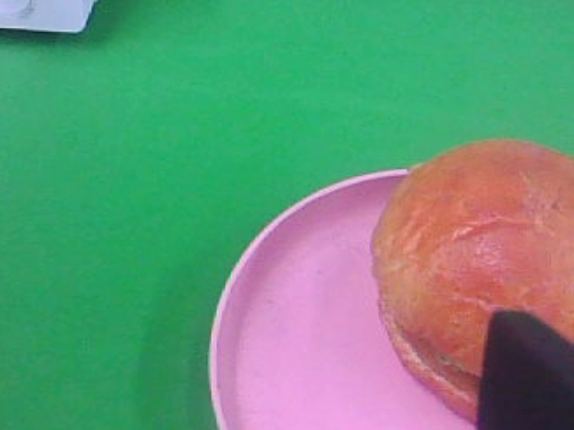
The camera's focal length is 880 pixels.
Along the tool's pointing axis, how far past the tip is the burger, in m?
I'd say 0.180 m.
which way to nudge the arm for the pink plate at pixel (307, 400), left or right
Right, as far as I can tell.
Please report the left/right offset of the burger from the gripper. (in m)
Probably 0.105 m to the right.
